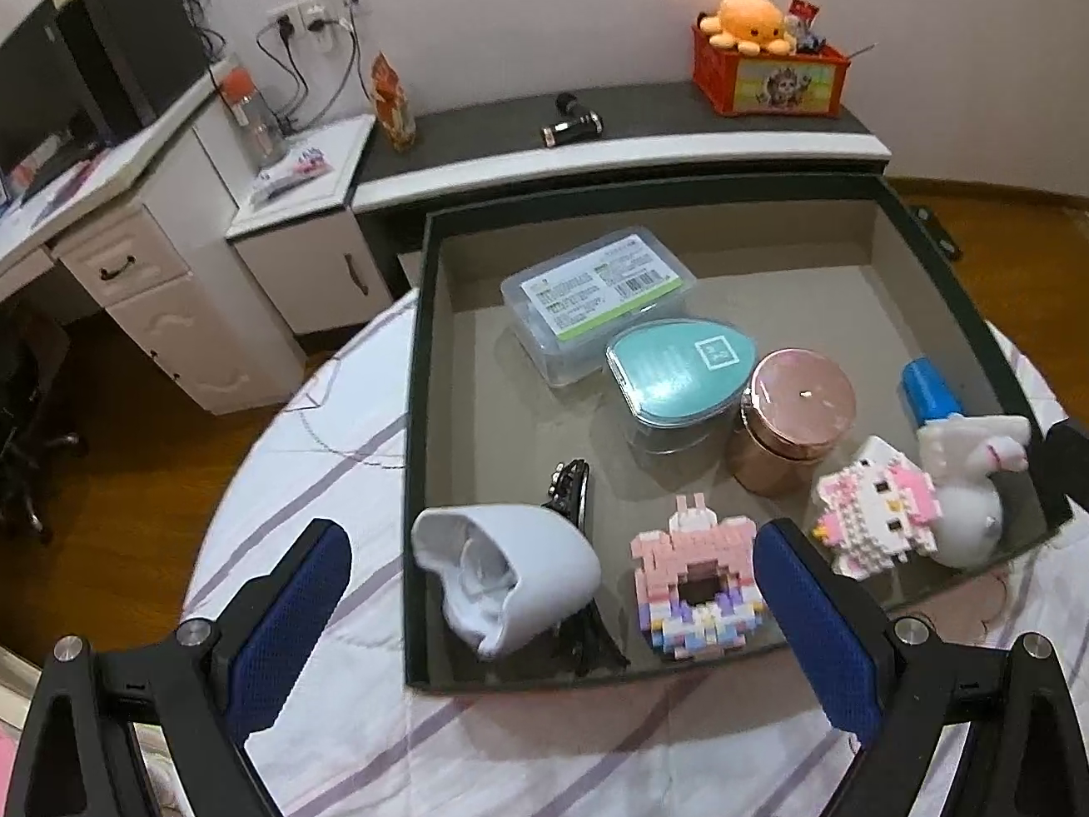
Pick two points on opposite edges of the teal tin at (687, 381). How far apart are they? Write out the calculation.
Actual size ≈ 5.7 cm
Endpoints: (672, 318), (702, 439)
Size in pixels = √((702 - 672)² + (439 - 318)²) = 125 px
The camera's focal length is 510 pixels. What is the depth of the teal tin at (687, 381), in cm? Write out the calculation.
Distance = focal length · actual size / size in pixels = 510 · 5.7 / 125 = 23.3 cm
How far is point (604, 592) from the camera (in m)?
0.20
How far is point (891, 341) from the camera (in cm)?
25.1
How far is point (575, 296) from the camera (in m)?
0.25
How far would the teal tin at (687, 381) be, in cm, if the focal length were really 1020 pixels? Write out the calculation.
Distance = focal length · actual size / size in pixels = 1020 · 5.7 / 125 = 46.5 cm
